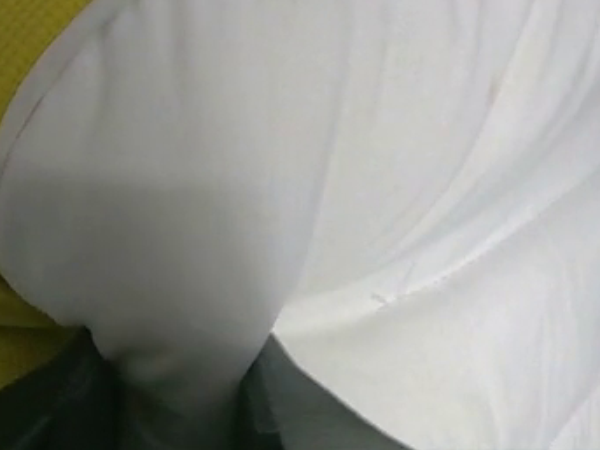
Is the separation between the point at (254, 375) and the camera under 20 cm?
yes
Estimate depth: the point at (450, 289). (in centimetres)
around 18.3 cm
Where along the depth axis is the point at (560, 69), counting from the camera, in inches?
around 6.8 in
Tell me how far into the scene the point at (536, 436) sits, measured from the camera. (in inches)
around 9.5 in
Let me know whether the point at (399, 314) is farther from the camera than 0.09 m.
yes
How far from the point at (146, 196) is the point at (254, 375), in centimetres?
around 3.2 cm
